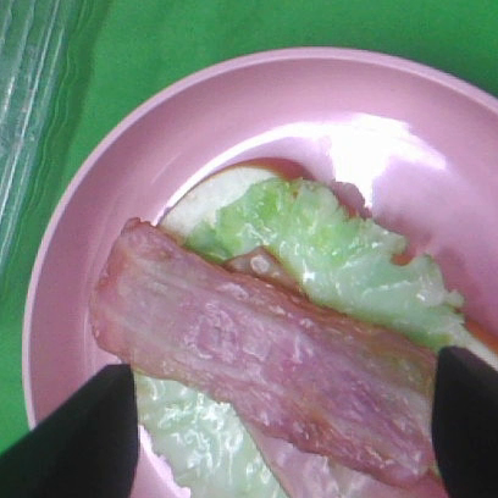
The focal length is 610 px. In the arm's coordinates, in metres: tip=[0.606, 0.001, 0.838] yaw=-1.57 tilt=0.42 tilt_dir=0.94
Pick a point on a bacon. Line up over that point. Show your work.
Bacon: pixel (335, 385)
Spot straight below the gripper: (349, 317)
Error right in the picture ~ -0.003 m
Error up in the picture ~ -0.020 m
Picture right, in the arm's axes = (cos(yaw), sin(yaw)) = (cos(-1.57), sin(-1.57)) = (0.001, -1.000)
Picture up, in the arm's axes = (-sin(yaw), cos(yaw)) = (1.000, 0.001)
Move = error right * picture right + error up * picture up = -0.003 * (0.001, -1.000) + (-0.020) * (1.000, 0.001) = (-0.020, 0.003) m
Goal = tip + move = (0.606, 0.001) + (-0.020, 0.003) = (0.586, 0.004) m
Distance to move = sqrt((-0.020)**2 + 0.003**2) = 0.02022 m
Lined up before the move (within 0.02 m)? 0.02022 >= 0.02, so no
